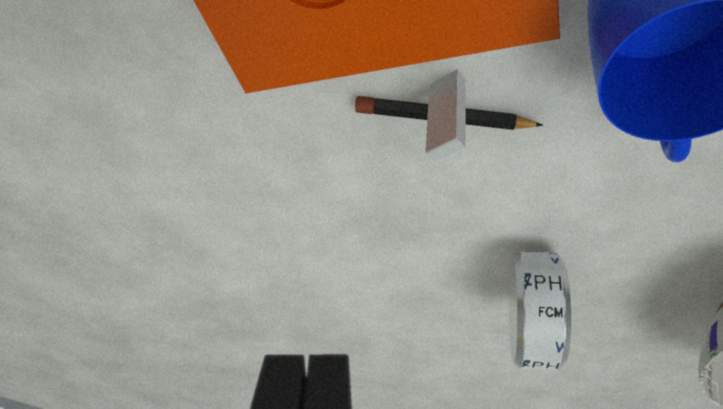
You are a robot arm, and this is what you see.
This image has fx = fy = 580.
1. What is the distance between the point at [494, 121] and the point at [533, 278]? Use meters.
0.123
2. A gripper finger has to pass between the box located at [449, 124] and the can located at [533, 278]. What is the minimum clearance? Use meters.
0.140
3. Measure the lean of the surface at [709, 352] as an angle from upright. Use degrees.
10
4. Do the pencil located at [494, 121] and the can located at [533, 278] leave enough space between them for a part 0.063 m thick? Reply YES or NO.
YES
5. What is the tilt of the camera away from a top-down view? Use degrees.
51
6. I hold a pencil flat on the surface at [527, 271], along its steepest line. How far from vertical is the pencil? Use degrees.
8
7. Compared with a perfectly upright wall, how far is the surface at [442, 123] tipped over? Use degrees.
0
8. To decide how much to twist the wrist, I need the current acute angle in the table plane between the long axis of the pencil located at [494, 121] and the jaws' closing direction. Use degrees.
3
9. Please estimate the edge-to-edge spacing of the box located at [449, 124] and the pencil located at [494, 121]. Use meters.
0.006
